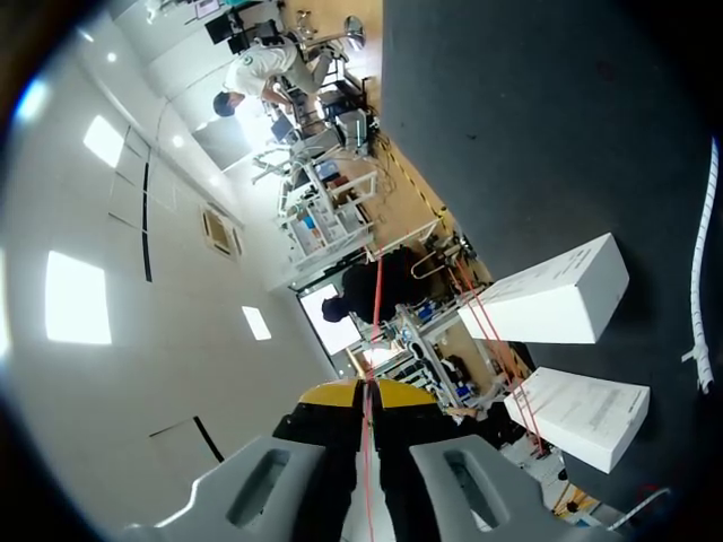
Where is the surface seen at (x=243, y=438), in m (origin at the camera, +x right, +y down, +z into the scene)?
(-1.213, 1.587, 1.690)

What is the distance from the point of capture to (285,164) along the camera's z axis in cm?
248.9

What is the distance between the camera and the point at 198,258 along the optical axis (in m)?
2.591

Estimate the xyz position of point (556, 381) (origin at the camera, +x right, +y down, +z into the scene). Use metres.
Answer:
(0.341, 0.189, 0.297)

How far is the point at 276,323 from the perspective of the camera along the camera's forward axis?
4303 mm

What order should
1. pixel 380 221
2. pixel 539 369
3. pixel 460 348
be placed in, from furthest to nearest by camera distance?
pixel 380 221 > pixel 460 348 > pixel 539 369

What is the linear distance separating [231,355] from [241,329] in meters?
0.605

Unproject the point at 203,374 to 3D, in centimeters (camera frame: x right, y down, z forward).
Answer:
(-156.2, 93.6, 173.8)

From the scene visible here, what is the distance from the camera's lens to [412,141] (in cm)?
44.0

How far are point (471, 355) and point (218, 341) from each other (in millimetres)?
3266

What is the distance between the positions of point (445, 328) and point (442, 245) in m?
0.692

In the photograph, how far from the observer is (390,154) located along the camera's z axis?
2244 mm

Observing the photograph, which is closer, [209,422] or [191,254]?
[209,422]

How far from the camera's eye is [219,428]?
4.892ft

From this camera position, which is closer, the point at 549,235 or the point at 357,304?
the point at 549,235

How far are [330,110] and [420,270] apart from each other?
192.2cm

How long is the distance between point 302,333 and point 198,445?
4386 millimetres

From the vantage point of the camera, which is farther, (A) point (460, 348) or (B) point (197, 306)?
(A) point (460, 348)

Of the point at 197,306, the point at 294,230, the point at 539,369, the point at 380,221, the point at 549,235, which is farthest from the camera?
the point at 294,230

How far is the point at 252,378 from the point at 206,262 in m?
1.696

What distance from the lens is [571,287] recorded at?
14.3cm

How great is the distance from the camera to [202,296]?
2.366 metres

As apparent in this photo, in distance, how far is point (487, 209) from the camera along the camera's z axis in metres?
0.353
